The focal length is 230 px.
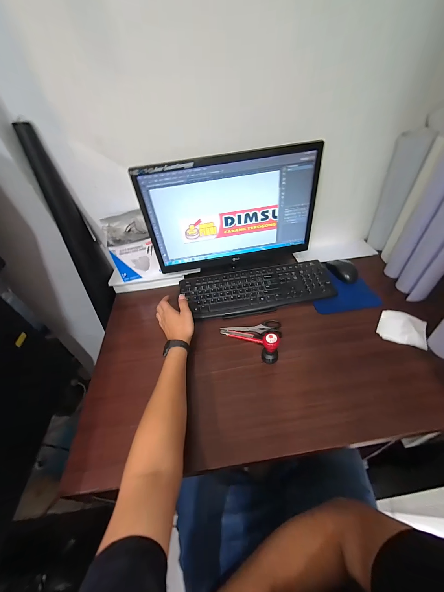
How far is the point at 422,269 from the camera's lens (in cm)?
56.3

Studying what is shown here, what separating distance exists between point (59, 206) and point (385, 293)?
0.924 metres

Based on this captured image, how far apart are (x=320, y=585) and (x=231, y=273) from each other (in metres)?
0.617

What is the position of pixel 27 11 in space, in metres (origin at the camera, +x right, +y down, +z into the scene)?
(-0.352, -0.513, 0.438)

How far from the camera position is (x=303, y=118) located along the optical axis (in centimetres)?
71.1

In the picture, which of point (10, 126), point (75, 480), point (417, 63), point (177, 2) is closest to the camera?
point (75, 480)

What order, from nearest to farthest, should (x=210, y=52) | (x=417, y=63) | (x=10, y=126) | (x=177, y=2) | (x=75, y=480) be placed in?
(x=75, y=480) → (x=10, y=126) → (x=417, y=63) → (x=177, y=2) → (x=210, y=52)

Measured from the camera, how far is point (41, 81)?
49.1cm

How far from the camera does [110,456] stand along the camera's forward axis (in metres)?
0.436

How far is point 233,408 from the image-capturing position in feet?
1.485

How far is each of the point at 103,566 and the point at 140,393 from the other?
0.988 feet

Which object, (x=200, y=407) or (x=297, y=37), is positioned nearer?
(x=200, y=407)

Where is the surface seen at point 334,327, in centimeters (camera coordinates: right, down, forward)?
(28.4, 8.3, 57.4)

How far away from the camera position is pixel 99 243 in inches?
28.08

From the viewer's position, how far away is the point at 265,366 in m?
0.499

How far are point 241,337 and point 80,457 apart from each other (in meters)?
0.396

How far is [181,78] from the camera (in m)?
0.709

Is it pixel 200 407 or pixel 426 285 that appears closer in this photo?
pixel 200 407

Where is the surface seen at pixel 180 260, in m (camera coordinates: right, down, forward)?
(-0.119, -0.101, 0.668)

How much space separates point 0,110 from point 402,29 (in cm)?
89.8

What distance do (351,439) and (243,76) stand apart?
98.4 cm

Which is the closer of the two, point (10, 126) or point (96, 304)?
point (10, 126)

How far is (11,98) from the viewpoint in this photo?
486 millimetres
